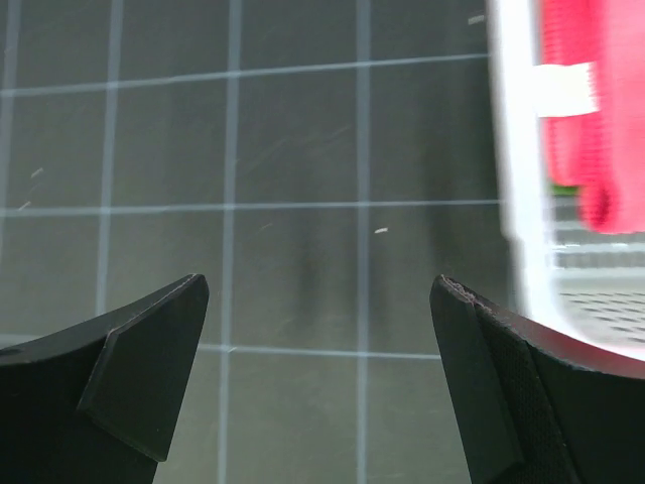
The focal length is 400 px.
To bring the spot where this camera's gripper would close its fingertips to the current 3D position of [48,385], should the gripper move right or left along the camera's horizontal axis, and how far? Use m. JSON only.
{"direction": "left", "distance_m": 0.042}

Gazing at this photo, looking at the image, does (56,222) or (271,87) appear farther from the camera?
(56,222)

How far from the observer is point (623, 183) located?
18.8 cm

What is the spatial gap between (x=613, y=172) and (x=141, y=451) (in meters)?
0.224

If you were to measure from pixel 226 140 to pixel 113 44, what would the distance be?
0.462 ft

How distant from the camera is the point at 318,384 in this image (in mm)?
286

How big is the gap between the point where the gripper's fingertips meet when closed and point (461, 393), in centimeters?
6.1

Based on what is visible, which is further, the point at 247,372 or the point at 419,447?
the point at 247,372

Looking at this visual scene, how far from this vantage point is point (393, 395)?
0.908 feet

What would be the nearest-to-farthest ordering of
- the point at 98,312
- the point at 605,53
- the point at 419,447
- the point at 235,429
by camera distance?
the point at 605,53, the point at 419,447, the point at 235,429, the point at 98,312

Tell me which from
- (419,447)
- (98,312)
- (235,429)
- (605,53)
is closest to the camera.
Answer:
(605,53)

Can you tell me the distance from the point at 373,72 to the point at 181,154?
0.541 feet

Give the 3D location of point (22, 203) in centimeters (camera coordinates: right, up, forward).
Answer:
(-26.2, 3.3, 34.0)

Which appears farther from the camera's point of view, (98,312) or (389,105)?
(98,312)

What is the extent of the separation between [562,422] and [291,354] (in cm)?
23.7

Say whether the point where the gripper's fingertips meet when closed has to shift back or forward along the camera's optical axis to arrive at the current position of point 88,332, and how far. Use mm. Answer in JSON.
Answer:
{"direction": "back", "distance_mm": 63}

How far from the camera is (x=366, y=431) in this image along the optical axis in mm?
278

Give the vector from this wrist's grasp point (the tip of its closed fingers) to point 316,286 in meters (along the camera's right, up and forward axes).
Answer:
(-0.002, -0.015, 0.143)

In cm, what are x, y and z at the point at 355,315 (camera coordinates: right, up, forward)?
(2.3, -5.3, 28.6)

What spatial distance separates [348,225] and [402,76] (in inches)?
4.71

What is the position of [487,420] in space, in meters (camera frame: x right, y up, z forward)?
(0.042, -0.046, 0.100)

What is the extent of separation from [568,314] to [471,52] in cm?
20.8

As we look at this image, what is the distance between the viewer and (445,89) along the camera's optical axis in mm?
289

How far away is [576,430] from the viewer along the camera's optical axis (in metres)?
0.065

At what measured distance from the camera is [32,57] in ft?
1.154

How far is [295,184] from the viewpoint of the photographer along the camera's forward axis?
0.302 metres

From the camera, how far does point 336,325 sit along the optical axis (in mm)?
288
